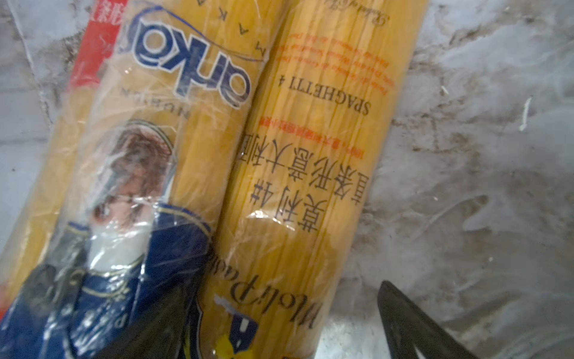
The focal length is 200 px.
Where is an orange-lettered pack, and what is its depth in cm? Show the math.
Pixel: (310, 156)
Opposite edges: (235, 156), (366, 198)
Size in the image = √((366 - 235)² + (198 - 156)²) = 138 px
Physical size ≈ 6.7 cm
Distance from the camera = focal length × physical size / size in the image = 200 × 6.7 / 138 = 9.7 cm
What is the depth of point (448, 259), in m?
0.111
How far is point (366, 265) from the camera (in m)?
0.115
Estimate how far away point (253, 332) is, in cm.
8.8
